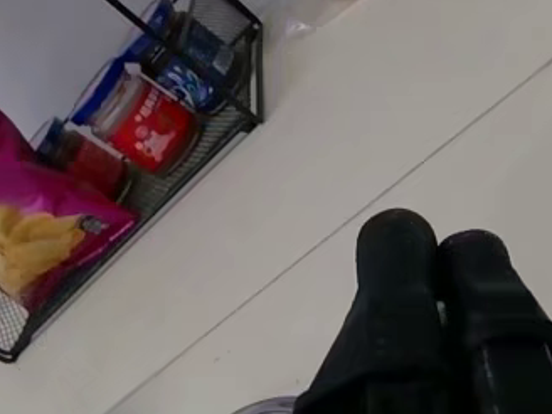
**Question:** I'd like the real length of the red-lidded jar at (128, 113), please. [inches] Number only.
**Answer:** 3.0

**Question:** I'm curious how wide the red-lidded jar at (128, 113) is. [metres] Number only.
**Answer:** 0.054

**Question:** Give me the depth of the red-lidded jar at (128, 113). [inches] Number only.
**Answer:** 18.9

